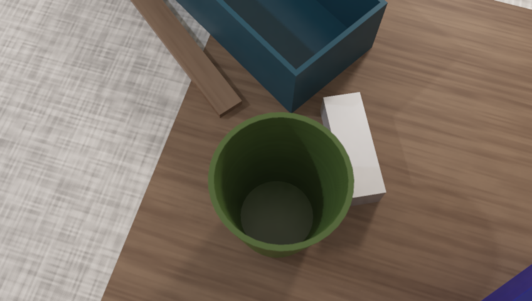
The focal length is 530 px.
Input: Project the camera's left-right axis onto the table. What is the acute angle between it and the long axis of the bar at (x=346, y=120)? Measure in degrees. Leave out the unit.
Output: 80
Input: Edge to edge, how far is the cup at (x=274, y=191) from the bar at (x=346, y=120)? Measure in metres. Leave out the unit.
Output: 0.014
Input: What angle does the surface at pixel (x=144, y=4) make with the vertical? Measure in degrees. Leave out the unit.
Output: 90
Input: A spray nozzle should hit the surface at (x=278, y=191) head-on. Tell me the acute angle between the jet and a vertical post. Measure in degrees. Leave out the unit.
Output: 0
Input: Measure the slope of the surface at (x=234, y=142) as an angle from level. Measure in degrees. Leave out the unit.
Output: 81
